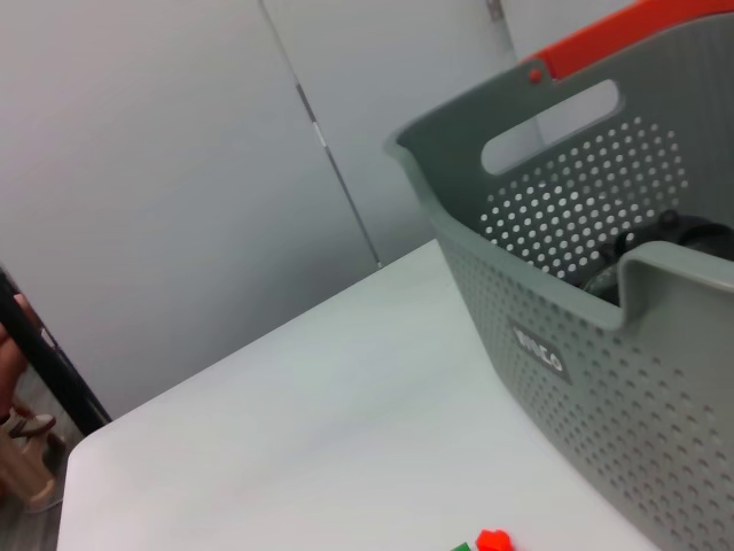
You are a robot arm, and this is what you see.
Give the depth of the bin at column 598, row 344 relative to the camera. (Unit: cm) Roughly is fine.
I'd estimate 27 cm.
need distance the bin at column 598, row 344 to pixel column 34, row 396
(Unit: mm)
Approximately 2955 mm.
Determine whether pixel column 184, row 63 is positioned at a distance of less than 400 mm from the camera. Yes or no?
No.
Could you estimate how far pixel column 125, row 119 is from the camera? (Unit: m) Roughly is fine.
Maybe 0.73 m.
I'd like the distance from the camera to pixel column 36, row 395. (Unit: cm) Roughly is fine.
The camera is 282 cm from pixel column 36, row 395.
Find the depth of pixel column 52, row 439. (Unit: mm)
About 2300 mm.
